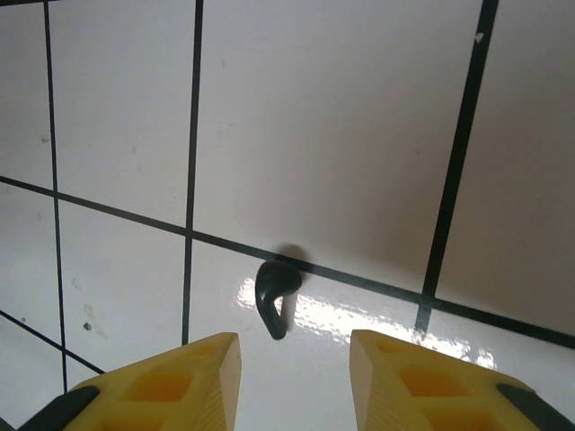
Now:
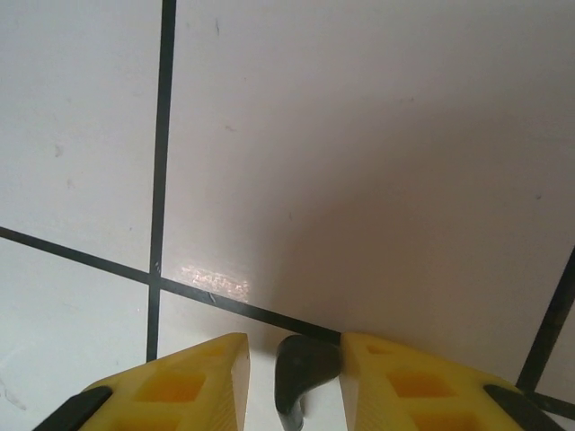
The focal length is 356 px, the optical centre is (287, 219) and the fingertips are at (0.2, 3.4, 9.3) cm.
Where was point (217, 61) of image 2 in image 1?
[224, 84]
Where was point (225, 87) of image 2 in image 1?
[229, 99]
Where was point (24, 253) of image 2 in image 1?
[111, 220]
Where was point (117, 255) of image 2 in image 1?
[166, 217]
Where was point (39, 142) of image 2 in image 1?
[123, 143]
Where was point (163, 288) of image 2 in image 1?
[194, 238]
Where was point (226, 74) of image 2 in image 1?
[229, 91]
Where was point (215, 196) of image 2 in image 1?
[224, 171]
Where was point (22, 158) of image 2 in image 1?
[113, 155]
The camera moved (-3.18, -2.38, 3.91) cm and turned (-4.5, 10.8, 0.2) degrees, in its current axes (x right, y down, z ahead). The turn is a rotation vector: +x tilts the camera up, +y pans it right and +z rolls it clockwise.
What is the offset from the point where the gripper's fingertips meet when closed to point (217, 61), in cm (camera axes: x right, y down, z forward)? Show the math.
In image 1: (224, 84)
Lens distortion: small
Corrected for the turn = (224, 84) rotated by (4.5, -10.8, -0.2) degrees = (147, 43)
Shift in x = 147 − 217 = -70 px
Pixels from centre = 147 − 287 = -140 px
Depth = (focal length × move right − pixels from centre × move ahead) / shift = (356 × (-3.18) − (-140) × 3.91) / (-70) = (-1132.08 − (-547.4)) / (-70) = -584.68 / (-70) = 8.4 cm
Right of the camera = (x − centre x) × depth / focal length = (217 − 287) × 8.4 / 356 = -1.7 cm
Down from the camera = (y − centre y) × depth / focal length = (61 − 219) × 8.4 / 356 = -3.7 cm
From the fingertips = (right, down, depth) − fingertips = (-1.7, -3.7, 8.4) − (0.2, 3.4, 9.3) = (-1.9, -7.1, -0.9) cm
Between the fingers? no
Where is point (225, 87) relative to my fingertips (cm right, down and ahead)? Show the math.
In image 1: (229, 99)
Lens distortion: small
Corrected for the turn = (229, 99) rotated by (4.5, -10.8, -0.2) degrees = (153, 60)
Shift in x = 153 − 225 = -72 px
Pixels from centre = 153 − 287 = -134 px
Depth = (focal length × move right − pixels from centre × move ahead) / shift = (356 × (-3.18) − (-134) × 3.91) / (-72) = (-1132.08 − (-523.94)) / (-72) = -608.14 / (-72) = 8.4 cm
Right of the camera = (x − centre x) × depth / focal length = (225 − 287) × 8.4 / 356 = -1.5 cm
Down from the camera = (y − centre y) × depth / focal length = (87 − 219) × 8.4 / 356 = -3.1 cm
From the fingertips = (right, down, depth) − fingertips = (-1.5, -3.1, 8.4) − (0.2, 3.4, 9.3) = (-1.7, -6.5, -0.9) cm
Between the fingers? no
